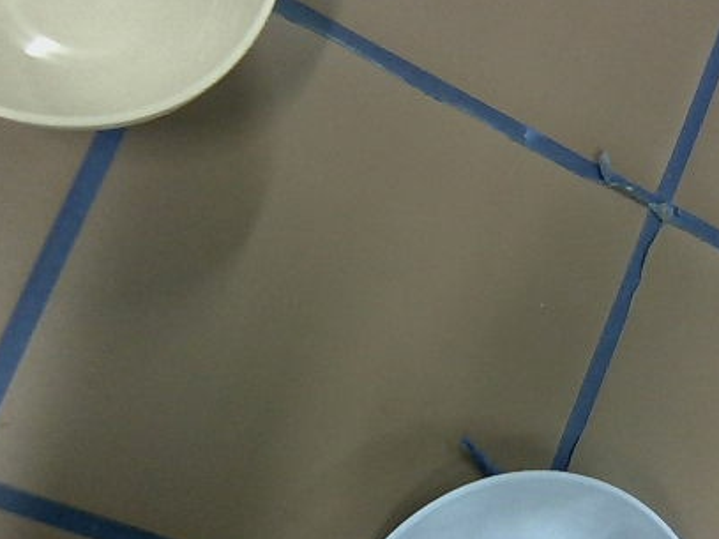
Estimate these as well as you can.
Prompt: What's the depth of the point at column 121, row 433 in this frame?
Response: About 0.346 metres.

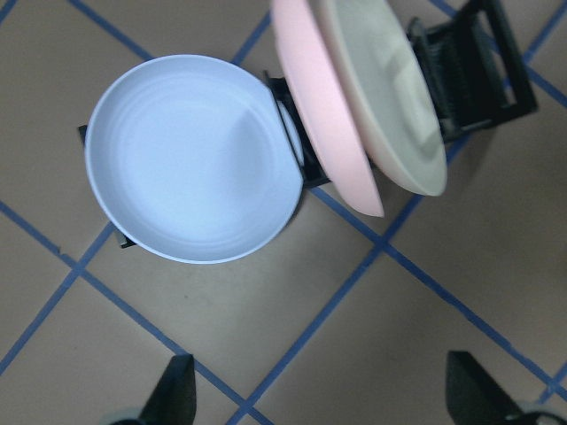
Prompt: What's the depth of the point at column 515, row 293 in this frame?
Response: About 0.449 metres.

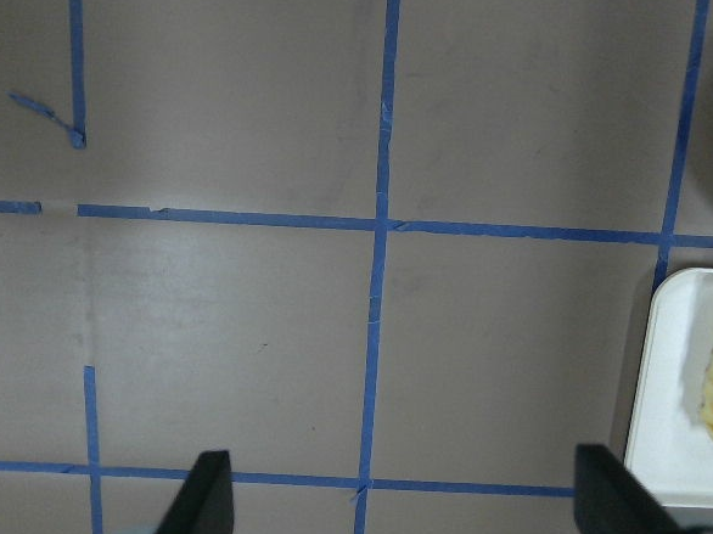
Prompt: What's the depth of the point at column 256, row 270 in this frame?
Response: About 0.470 metres.

